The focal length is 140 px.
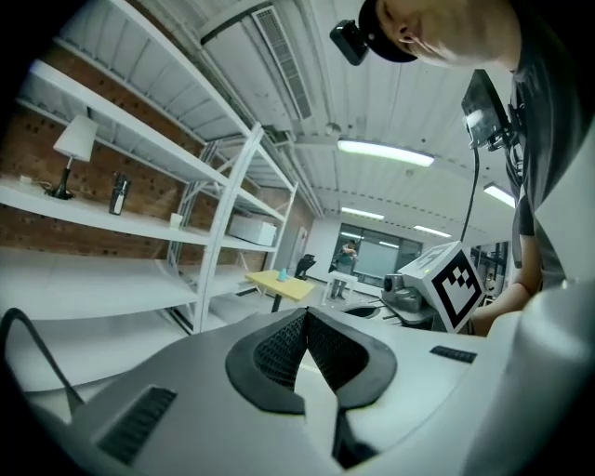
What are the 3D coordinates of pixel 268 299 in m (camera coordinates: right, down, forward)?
(-0.657, 1.183, 2.518)

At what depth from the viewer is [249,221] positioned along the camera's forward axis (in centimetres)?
152.6

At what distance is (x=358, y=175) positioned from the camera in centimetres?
275.8

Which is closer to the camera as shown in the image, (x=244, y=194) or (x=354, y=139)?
(x=244, y=194)

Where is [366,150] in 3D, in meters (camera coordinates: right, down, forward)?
(0.800, -1.100, 1.504)

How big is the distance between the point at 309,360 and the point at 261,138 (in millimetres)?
2967

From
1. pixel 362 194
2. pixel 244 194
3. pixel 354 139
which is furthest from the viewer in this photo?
pixel 362 194

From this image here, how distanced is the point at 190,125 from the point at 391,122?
2.21 meters

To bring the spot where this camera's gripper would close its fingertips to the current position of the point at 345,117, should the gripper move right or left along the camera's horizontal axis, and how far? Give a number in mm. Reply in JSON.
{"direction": "right", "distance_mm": 556}

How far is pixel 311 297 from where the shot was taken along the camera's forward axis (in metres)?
3.35

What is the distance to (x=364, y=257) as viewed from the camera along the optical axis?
5219 mm

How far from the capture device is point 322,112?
58.74 inches

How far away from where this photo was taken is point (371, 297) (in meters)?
4.72

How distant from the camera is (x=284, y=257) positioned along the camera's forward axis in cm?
272.2

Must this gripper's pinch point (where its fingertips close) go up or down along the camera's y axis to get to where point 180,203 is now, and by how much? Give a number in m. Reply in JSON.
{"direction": "up", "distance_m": 0.387}

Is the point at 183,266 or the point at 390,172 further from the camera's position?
the point at 390,172

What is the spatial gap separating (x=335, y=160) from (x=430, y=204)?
2626mm

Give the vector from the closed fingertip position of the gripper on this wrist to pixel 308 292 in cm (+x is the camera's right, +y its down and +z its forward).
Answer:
(4.9, 50.4, 127.3)

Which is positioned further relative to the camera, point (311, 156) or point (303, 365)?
point (311, 156)

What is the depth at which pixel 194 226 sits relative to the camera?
1.30 m

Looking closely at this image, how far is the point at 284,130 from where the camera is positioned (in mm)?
1631

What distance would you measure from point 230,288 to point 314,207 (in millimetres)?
3758

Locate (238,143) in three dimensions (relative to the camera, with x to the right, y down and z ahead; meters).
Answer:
(-0.612, -0.902, 1.128)

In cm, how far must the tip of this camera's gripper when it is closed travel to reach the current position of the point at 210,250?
102.0

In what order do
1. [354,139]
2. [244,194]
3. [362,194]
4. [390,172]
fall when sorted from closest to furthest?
[244,194] < [354,139] < [390,172] < [362,194]

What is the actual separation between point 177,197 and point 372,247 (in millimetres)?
5769

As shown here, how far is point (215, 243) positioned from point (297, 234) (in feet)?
6.21
